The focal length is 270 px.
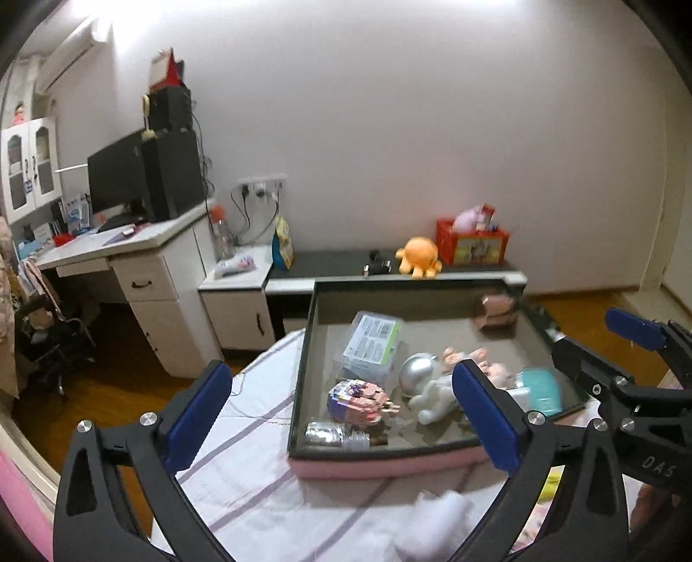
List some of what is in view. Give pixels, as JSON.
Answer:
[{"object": "clear plastic labelled box", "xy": [371, 341]}, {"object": "dark-rimmed glass tray", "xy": [302, 368]}]

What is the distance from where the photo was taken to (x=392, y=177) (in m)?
1.152

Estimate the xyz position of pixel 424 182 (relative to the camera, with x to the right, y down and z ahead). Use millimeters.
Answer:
(402, -489, 1162)

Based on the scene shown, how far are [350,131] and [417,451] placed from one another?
3.934 feet

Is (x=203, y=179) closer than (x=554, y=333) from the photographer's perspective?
No

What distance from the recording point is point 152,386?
3.392ft

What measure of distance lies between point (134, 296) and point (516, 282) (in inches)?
64.01

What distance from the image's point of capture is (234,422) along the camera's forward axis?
227mm

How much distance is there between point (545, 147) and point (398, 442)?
1638 mm

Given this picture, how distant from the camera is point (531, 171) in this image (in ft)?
3.574

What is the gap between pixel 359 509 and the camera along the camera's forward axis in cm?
15.5

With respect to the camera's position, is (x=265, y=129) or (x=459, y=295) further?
(x=265, y=129)

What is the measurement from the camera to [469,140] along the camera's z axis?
1042mm

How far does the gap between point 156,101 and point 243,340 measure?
1135 mm

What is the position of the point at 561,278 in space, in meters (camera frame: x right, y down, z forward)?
(1.579, -0.044, 1.415)

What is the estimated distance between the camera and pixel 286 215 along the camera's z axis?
1.248m

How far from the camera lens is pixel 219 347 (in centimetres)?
116.9

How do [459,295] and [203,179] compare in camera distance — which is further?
[203,179]
